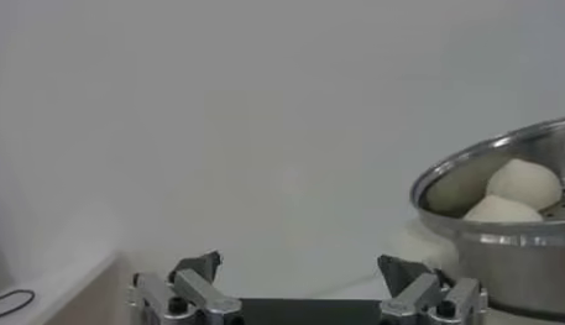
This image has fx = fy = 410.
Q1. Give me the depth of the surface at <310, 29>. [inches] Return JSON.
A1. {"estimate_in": 26.6}

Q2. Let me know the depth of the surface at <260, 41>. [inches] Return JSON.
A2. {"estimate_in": 26.9}

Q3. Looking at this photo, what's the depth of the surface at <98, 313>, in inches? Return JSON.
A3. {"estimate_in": 30.5}

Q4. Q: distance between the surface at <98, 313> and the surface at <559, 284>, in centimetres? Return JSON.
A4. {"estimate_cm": 76.8}

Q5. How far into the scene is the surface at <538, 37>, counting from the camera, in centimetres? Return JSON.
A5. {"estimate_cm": 65.9}

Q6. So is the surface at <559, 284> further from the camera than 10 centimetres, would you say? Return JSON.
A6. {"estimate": true}

